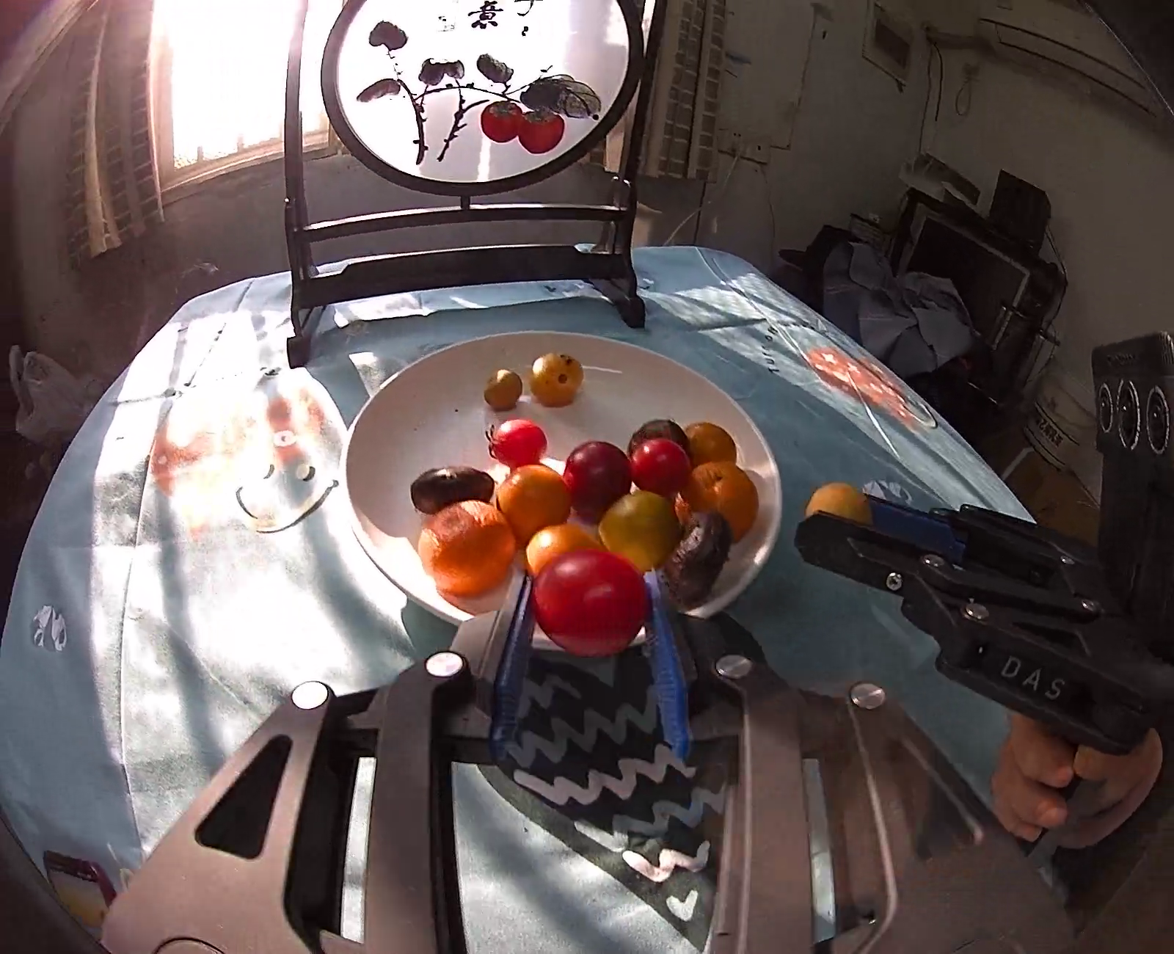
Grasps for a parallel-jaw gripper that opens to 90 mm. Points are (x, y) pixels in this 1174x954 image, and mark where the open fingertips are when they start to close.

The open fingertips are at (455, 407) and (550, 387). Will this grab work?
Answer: No

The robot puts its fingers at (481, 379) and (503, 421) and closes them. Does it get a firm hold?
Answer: Yes

